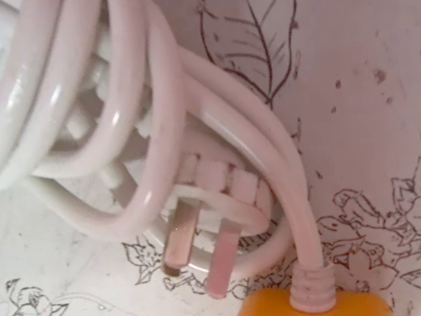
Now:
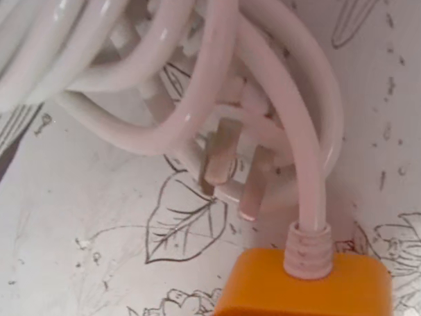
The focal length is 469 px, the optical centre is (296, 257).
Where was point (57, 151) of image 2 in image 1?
hidden
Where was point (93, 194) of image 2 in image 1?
hidden
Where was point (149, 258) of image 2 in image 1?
hidden
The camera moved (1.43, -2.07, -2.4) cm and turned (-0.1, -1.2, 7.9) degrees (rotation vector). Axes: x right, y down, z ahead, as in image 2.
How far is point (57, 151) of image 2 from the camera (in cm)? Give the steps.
In image 1: hidden, so can't triangulate
Estimated depth ≈ 16.9 cm
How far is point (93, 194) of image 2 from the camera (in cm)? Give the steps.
In image 1: hidden, so can't triangulate
Estimated depth ≈ 17.1 cm
